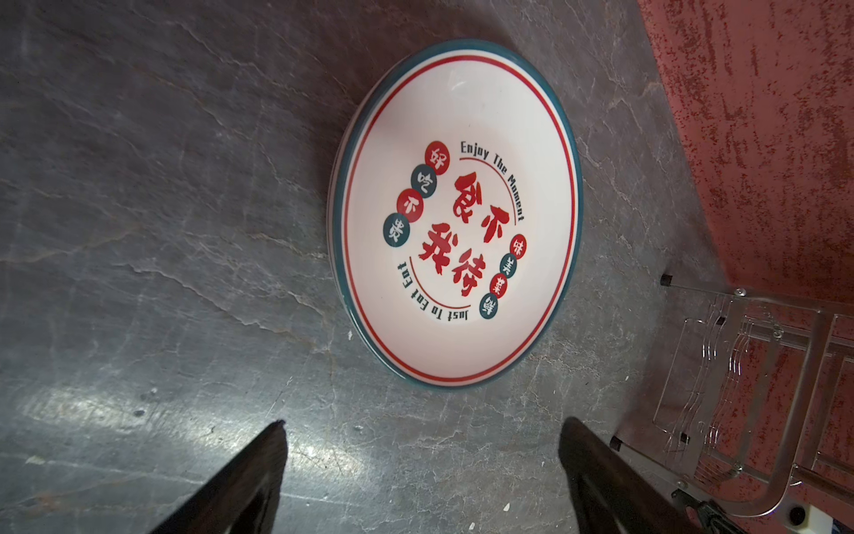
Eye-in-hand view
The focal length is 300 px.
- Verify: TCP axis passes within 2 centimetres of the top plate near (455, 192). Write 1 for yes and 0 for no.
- 0
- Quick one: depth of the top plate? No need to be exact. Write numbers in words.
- Twenty centimetres
